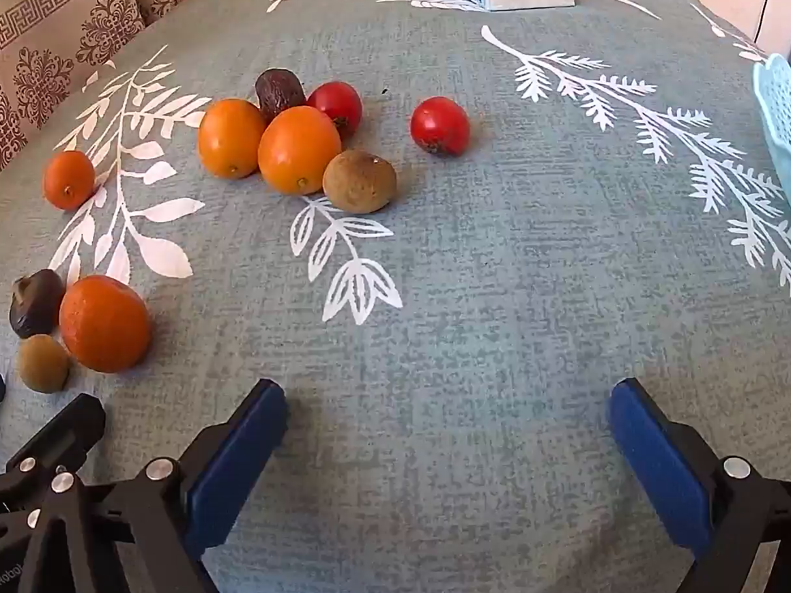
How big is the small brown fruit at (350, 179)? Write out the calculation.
Real size ≈ 2.8 cm
Edge pixels: (324, 171), (395, 194)
Size in pixels = √((395 − 324)² + (194 − 171)²) = 75 px
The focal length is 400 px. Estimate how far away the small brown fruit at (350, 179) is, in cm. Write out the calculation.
Distance = focal length × real size / size in pixels = 400 × 2.8 / 75 = 14.9 cm
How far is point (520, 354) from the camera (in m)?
0.117
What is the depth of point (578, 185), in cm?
15.9
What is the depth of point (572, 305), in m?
0.127
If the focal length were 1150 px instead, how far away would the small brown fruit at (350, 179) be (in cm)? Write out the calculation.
Distance = focal length × real size / size in pixels = 1150 × 2.8 / 75 = 42.9 cm
